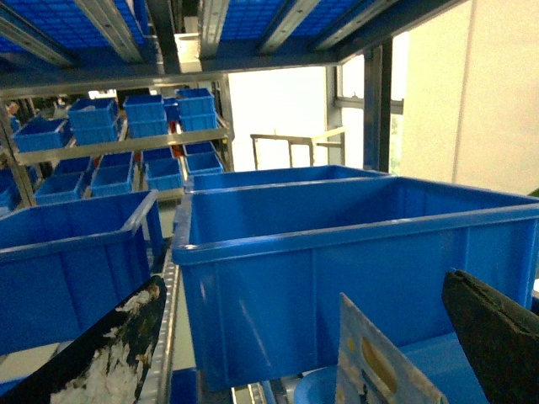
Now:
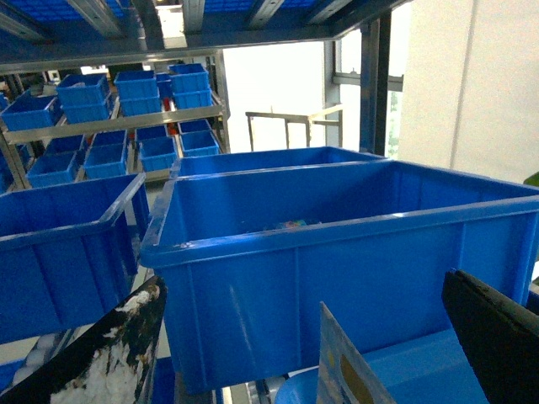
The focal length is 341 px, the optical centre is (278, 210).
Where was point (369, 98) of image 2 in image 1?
[372, 120]
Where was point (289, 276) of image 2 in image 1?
[306, 276]
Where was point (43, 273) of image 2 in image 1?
[66, 280]
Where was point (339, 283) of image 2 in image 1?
[353, 284]
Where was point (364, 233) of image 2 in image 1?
[375, 236]
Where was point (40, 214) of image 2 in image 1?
[55, 228]
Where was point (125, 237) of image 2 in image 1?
[141, 249]
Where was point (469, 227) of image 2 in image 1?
[472, 233]
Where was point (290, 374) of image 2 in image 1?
[304, 373]
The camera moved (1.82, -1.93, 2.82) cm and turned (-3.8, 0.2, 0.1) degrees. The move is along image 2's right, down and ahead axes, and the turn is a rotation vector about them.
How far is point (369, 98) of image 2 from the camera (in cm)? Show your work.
In image 1: (372, 120)
Lens distortion: small
With the camera's turn undone = (372, 120) rotated by (3.8, -0.2, -0.1) degrees = (372, 95)
Disparity in x = 372 - 369 = 3 px, too small to triangulate
Depth by eye ≈ 82.7 cm
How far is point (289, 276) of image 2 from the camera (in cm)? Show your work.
In image 1: (306, 276)
Lens distortion: small
With the camera's turn undone = (306, 276) rotated by (3.8, -0.2, -0.1) degrees = (305, 253)
Disparity in y = 253 - 276 = -23 px
Pixels from centre = 253 - 210 = 43 px
Depth = (focal length × move down - pixels from centre × move ahead) / disparity = (341 × (-1.93) - 43 × 2.82) / (-23) = (-658.13 - 121.26) / (-23) = -779.39 / (-23) = 33.9 cm
